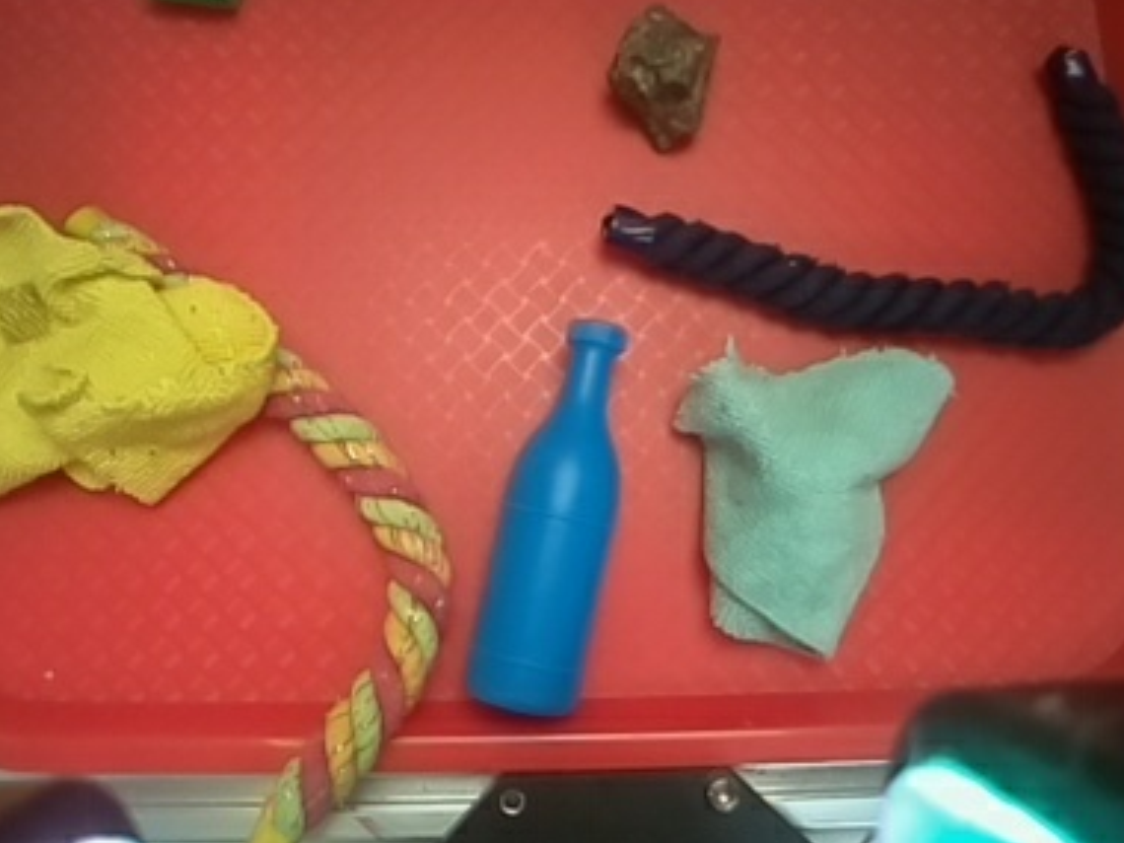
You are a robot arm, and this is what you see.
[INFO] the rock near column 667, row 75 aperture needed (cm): 3
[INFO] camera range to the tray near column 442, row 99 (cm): 31
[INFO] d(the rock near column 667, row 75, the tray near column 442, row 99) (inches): 3
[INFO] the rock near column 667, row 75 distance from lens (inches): 12
